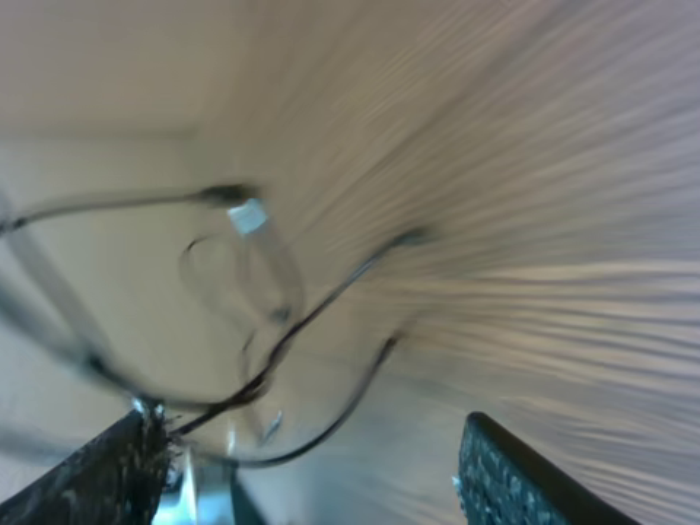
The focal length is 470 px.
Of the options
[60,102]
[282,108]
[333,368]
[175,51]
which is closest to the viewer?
[333,368]

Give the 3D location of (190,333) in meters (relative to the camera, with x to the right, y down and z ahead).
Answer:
(-0.366, 0.162, 1.061)

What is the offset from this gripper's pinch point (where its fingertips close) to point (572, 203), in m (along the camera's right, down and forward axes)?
(0.105, -0.061, 0.122)

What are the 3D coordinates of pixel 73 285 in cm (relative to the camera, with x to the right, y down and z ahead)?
(-58.3, 4.8, 95.9)

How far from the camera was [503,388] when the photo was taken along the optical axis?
10.56 inches

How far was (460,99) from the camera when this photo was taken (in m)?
0.274

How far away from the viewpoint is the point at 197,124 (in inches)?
40.92

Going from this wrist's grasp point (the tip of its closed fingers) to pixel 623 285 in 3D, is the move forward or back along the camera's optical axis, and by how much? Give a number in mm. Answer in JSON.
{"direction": "forward", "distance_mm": 106}

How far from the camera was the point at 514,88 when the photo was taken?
0.239 metres

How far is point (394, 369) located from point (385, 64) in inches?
8.95

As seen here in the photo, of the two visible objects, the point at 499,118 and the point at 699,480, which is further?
the point at 499,118

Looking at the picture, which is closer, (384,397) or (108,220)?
(384,397)

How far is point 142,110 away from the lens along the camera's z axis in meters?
0.924

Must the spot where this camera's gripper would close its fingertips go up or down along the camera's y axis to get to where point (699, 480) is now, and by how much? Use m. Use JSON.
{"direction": "down", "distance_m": 0.047}

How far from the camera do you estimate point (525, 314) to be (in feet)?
0.815

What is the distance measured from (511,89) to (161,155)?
0.984 meters

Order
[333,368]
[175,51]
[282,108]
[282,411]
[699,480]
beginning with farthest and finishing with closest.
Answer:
[175,51]
[282,411]
[282,108]
[333,368]
[699,480]

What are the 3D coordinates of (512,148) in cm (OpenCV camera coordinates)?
(8.2, -5.8, 24.4)

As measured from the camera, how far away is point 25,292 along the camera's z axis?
91.7cm

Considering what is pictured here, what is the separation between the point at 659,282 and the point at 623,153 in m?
0.052

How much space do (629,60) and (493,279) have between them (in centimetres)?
12.1

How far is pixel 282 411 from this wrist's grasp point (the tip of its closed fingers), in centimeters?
60.7

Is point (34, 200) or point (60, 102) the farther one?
point (34, 200)

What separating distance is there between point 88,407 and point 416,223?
930 mm

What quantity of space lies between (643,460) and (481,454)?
159 millimetres

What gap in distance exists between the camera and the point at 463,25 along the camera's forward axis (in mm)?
265

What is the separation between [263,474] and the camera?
812 millimetres
